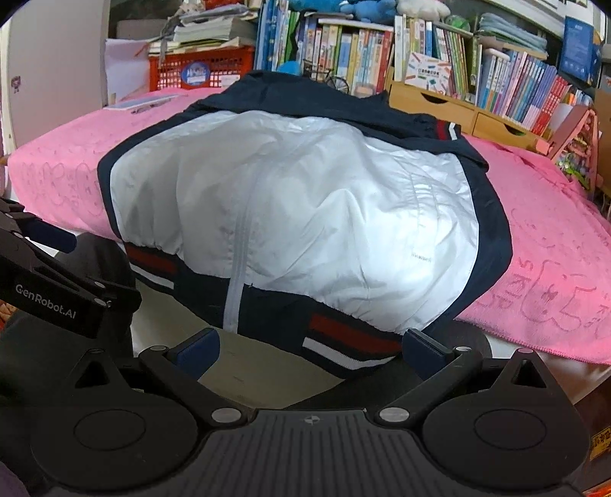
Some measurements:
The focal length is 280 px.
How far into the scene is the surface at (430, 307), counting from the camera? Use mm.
about 198 mm
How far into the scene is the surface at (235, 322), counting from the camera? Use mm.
about 251 mm
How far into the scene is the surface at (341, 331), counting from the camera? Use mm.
about 221 mm
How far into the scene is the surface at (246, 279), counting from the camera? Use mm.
about 240 mm
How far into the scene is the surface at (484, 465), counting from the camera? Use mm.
about 36 mm
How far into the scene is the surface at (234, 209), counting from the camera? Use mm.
about 223 mm
